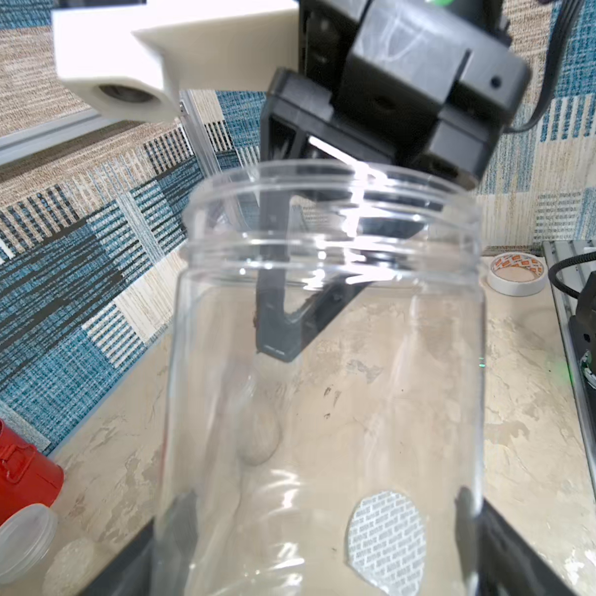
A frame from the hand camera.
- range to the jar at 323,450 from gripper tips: 1.6 inches.
